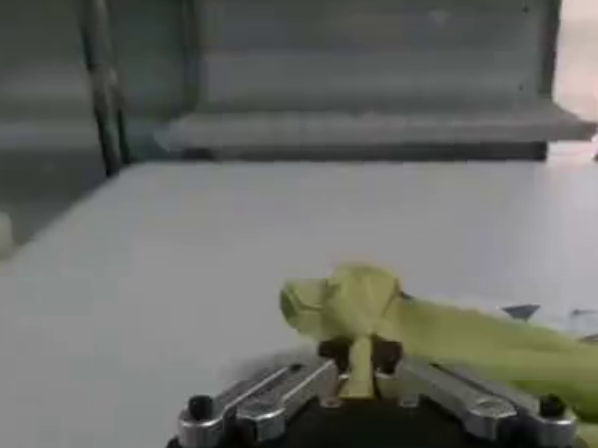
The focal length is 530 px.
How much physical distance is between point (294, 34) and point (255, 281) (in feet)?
3.730

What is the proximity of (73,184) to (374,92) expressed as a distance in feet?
2.963

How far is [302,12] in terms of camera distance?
4.429 feet

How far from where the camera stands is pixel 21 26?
57.66 inches

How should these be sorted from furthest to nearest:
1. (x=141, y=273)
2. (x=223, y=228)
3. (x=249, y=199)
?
(x=249, y=199), (x=223, y=228), (x=141, y=273)

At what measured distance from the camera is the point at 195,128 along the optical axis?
1.152 m

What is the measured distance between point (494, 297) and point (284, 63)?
1181mm

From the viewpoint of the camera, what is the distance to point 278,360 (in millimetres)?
284

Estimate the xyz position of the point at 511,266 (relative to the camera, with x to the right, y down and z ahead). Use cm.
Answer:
(15.0, 3.0, 36.7)

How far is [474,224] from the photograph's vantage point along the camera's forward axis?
1.445ft

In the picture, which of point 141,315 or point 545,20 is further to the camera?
point 545,20

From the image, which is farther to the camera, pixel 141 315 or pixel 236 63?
pixel 236 63

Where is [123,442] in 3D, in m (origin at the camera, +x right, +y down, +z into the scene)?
(-0.076, 0.095, 0.235)

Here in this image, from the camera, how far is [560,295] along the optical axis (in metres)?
0.328

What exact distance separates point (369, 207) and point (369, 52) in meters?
0.986

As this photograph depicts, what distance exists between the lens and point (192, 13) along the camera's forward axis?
4.485ft

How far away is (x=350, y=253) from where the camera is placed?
1.311ft
